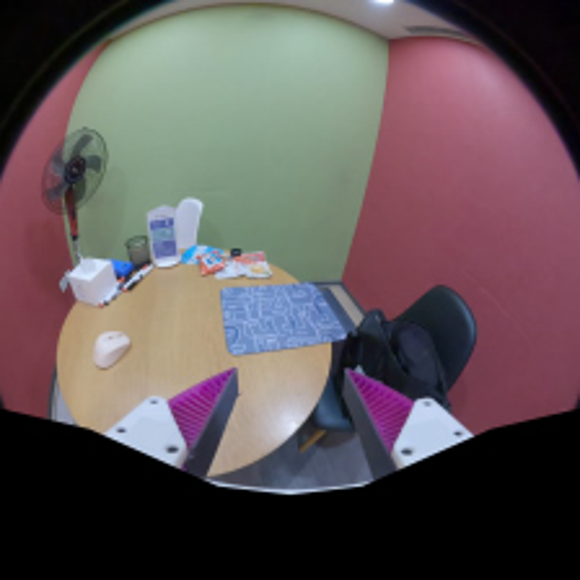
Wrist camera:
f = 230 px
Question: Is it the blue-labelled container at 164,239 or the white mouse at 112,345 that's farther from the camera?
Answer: blue-labelled container

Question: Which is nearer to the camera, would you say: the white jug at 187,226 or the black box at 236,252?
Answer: black box

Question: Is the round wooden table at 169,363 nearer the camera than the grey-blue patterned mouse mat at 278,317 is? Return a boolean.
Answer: True

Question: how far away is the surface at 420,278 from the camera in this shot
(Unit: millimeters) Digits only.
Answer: 1239

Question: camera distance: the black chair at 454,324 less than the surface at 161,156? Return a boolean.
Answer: True

